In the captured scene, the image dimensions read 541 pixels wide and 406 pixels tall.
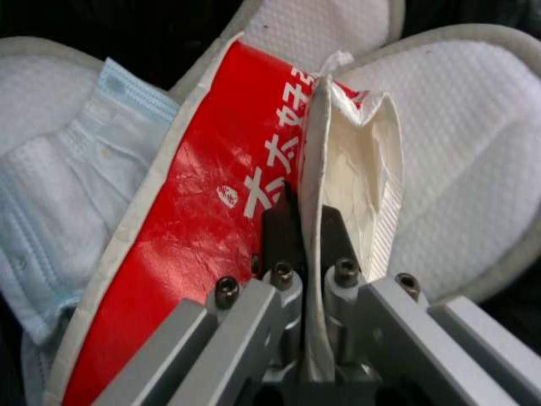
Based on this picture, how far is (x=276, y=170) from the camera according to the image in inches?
5.77

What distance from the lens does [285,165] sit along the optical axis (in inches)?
5.83

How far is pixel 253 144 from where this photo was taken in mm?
146

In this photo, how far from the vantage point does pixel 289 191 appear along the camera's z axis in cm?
13.9
